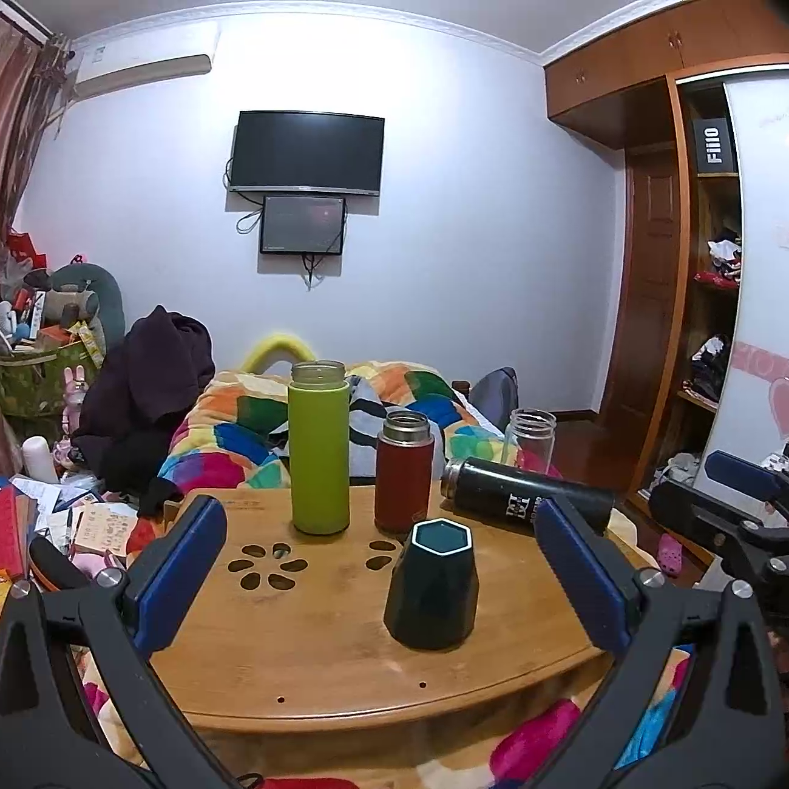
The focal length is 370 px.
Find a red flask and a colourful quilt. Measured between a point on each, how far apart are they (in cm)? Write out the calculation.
Red flask: pixel (404, 474), depth ~ 37.0 cm
Colourful quilt: pixel (254, 425), depth ~ 87.6 cm
Gap in the image plane ~ 33.5 cm
Depth gap = 87.6 - 37.0 = 50.6 cm
Total distance = sqrt(gap in the image plane**2 + depth gap**2) = sqrt(33.5**2 + 50.6**2) = 60.7 cm
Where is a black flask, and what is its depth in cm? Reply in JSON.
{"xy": [521, 495], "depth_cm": 38.5}
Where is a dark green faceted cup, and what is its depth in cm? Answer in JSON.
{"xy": [431, 586], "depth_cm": 22.7}
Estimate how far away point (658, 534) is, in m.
1.199
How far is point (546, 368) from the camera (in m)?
2.270
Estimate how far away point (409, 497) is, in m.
0.377
